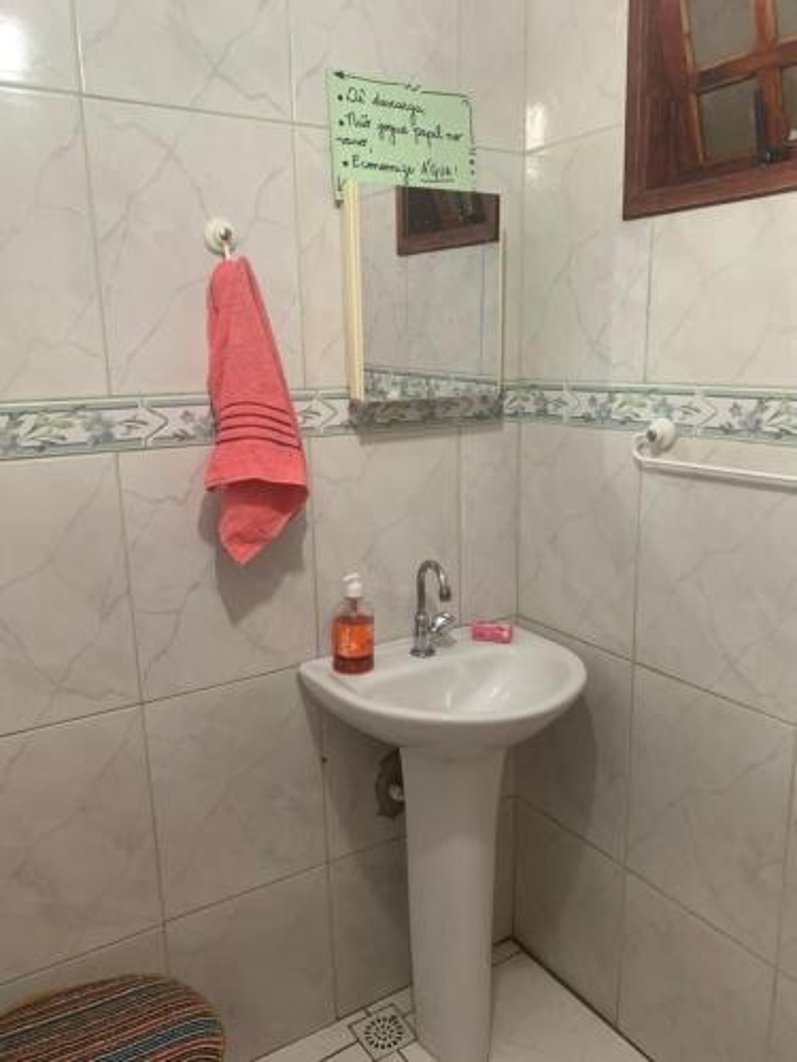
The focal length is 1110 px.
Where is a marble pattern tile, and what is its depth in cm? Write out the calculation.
Position in the image: (171, 230)
Edge pixels: (183, 389), (188, 111)
Size in pixels = √((188 - 183)² + (389 - 111)²) = 278 px
Real size ≈ 42.4 cm
Depth = focal length · real size / size in pixels = 1110 · 42.4 / 278 = 169.3 cm
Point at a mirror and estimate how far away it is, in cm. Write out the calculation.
Position in the image: (424, 296)
Edge pixels: (413, 190), (451, 415)
Size in pixels = √((451 - 413)² + (415 - 190)²) = 228 px
Real size ≈ 39.2 cm
Depth = focal length · real size / size in pixels = 1110 · 39.2 / 228 = 190.8 cm
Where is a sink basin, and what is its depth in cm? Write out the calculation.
Position in the image: (453, 693)
Edge pixels: (319, 699), (583, 684)
Size in pixels = √((583 - 319)² + (699 - 684)²) = 264 px
Real size ≈ 45.0 cm
Depth = focal length · real size / size in pixels = 1110 · 45.0 / 264 = 189.2 cm
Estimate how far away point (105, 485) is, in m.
1.688
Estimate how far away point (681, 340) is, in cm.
174.5
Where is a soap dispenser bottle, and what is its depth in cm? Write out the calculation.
Position in the image: (353, 631)
Edge pixels: (351, 674), (353, 572)
Size in pixels = √((353 - 351)² + (674 - 572)²) = 102 px
Real size ≈ 17.2 cm
Depth = focal length · real size / size in pixels = 1110 · 17.2 / 102 = 187.2 cm
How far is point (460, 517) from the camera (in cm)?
204.9
